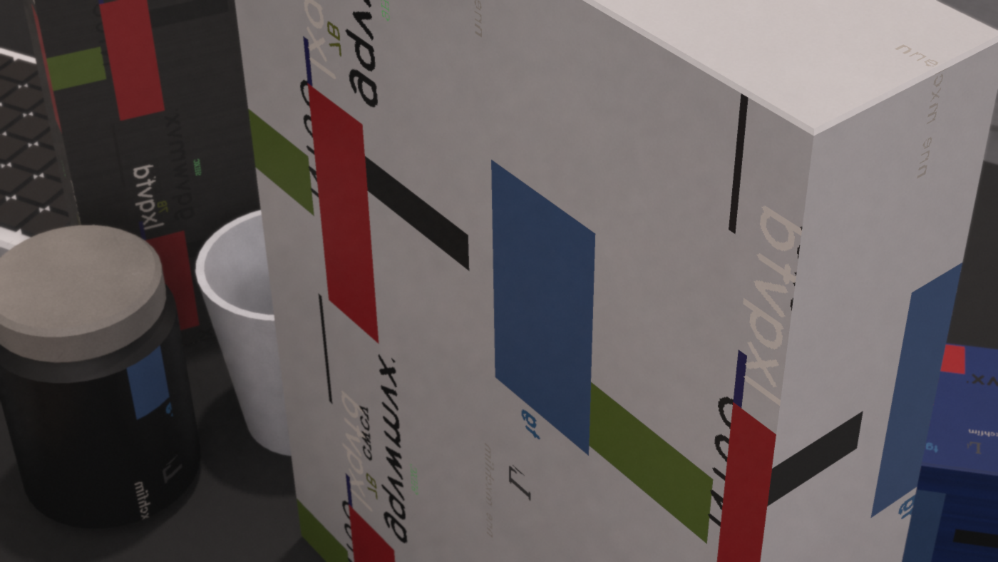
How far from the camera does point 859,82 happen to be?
1.036 feet

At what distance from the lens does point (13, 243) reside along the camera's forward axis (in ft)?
2.393

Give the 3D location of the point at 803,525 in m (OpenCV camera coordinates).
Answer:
(0.069, 0.055, 0.379)

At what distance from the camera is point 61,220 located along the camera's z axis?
73.7 cm

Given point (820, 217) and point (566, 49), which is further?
point (566, 49)

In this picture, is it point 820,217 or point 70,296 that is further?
point 70,296

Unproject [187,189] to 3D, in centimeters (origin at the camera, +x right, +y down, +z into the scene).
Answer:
(-12.0, -3.5, 65.2)

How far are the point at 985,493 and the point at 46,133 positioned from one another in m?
0.471

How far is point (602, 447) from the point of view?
0.410 m

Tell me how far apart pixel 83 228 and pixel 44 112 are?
0.227 m

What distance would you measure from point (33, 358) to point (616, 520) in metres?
0.237

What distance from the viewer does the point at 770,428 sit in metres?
0.351

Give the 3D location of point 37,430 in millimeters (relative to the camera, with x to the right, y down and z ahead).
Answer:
(-159, 52, 582)

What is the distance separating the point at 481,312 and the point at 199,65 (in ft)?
0.771

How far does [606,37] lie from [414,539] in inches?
9.17

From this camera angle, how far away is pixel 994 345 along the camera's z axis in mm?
690

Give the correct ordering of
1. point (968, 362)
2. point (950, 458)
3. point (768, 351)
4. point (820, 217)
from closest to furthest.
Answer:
point (820, 217) < point (768, 351) < point (950, 458) < point (968, 362)

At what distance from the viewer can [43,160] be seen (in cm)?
77.3

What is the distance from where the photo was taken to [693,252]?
347 millimetres

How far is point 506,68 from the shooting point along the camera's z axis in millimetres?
376

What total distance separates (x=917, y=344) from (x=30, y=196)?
1.602ft

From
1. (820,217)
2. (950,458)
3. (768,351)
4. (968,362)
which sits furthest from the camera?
(968,362)

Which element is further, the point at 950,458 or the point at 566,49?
the point at 950,458
